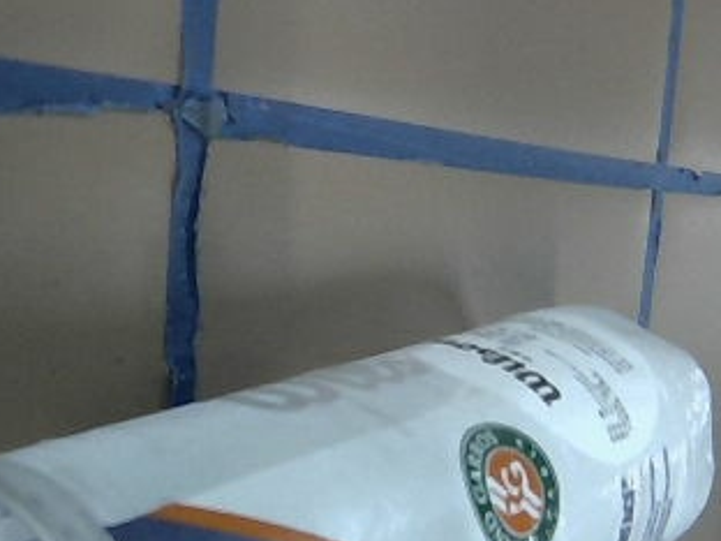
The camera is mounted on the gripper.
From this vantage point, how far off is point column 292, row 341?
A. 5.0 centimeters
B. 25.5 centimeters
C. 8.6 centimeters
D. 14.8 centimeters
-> B.
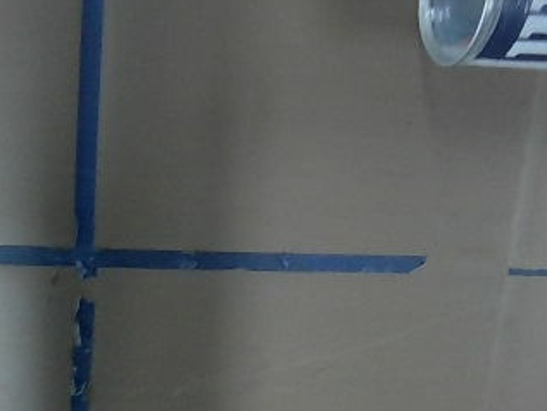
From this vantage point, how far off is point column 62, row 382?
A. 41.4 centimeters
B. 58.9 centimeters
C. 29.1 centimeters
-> A.
